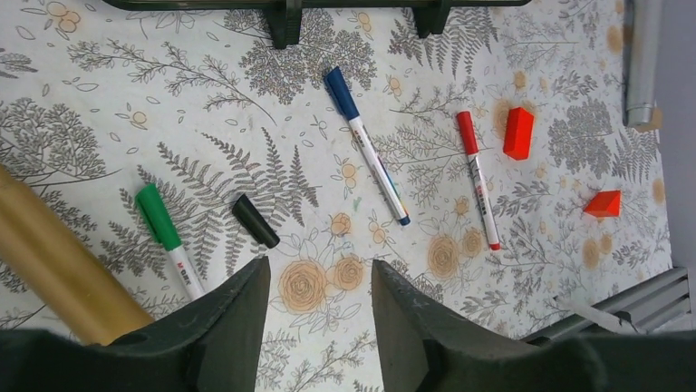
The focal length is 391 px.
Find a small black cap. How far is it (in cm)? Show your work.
Position in the image: (256, 221)
Opposite edges: (236, 201), (273, 246)
Size in pixels = √((273 − 236)² + (246 − 201)²) = 58 px
Physical size ≈ 4.1 cm
Distance = focal length × physical size / size in pixels = 391 × 4.1 / 58 = 27.6 cm
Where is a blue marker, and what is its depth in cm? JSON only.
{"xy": [368, 152], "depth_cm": 31.8}
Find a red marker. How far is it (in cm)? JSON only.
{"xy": [478, 180], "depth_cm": 38.2}
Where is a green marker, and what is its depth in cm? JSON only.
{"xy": [168, 235], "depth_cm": 23.9}
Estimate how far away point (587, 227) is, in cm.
49.0
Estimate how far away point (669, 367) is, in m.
0.032
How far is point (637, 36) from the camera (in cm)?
53.8
